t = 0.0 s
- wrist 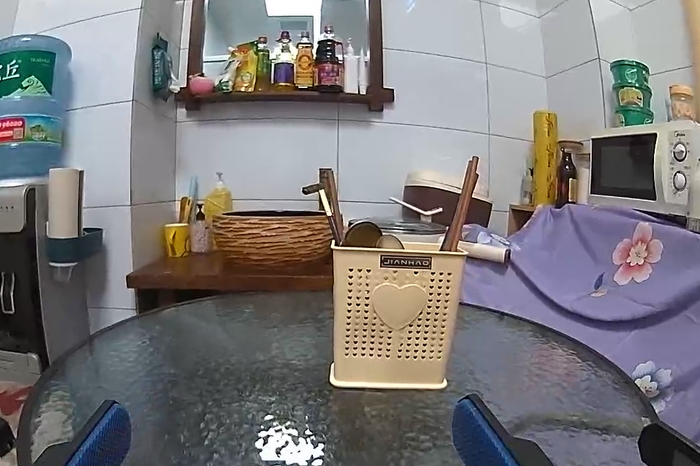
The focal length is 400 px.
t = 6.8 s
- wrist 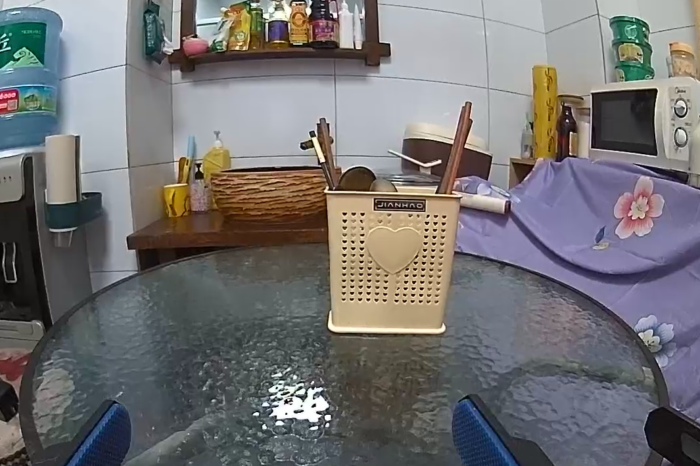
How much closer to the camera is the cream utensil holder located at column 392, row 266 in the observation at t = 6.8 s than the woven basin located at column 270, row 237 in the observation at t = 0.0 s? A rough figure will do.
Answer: 62 centimetres
